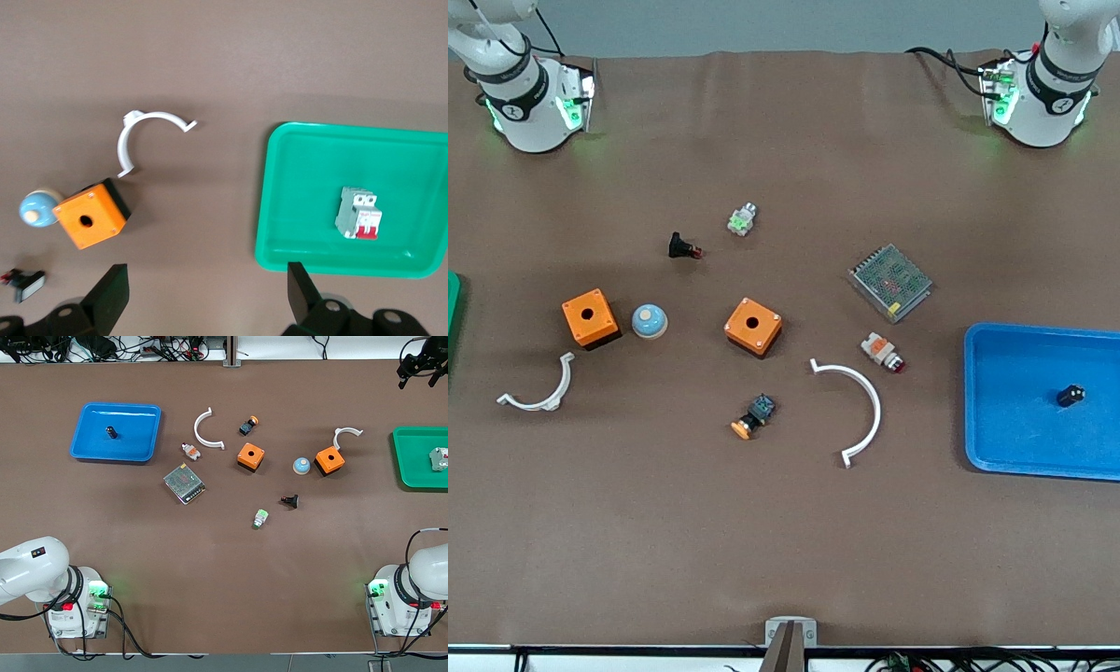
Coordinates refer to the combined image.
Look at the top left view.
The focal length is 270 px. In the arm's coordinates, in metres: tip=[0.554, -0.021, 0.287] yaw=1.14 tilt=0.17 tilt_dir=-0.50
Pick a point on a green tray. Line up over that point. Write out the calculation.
Green tray: pixel (294, 176)
Where the gripper would land: (219, 155)
Offset right in the image ≈ 0.125 m
Offset up in the image ≈ -0.037 m
Image right, in the arm's axes = (cos(yaw), sin(yaw)) = (cos(1.14), sin(1.14)) = (0.418, 0.909)
Image up, in the arm's axes = (-sin(yaw), cos(yaw)) = (-0.909, 0.418)
Move = offset right * image right + offset up * image up = 0.125 * (0.418, 0.909) + (-0.037) * (-0.909, 0.418) = (0.086, 0.098) m
New position = tip + move = (0.554, -0.021) + (0.086, 0.098) = (0.640, 0.077) m
Distance to move = sqrt(0.086^2 + 0.098^2) = 0.130 m
Lined up already (within 0.02 m)? 0.130 >= 0.02, so no
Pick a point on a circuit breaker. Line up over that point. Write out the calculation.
Circuit breaker: pixel (360, 213)
Where the gripper would land: (219, 155)
Offset right in the image ≈ 0.213 m
Offset up in the image ≈ -0.078 m
Image right, in the arm's axes = (cos(yaw), sin(yaw)) = (cos(1.14), sin(1.14)) = (0.418, 0.909)
Image up, in the arm's axes = (-sin(yaw), cos(yaw)) = (-0.909, 0.418)
Move = offset right * image right + offset up * image up = 0.213 * (0.418, 0.909) + (-0.078) * (-0.909, 0.418) = (0.160, 0.161) m
New position = tip + move = (0.554, -0.021) + (0.160, 0.161) = (0.714, 0.140) m
Distance to move = sqrt(0.160^2 + 0.161^2) = 0.227 m
Lined up already (within 0.02 m)? 0.227 >= 0.02, so no
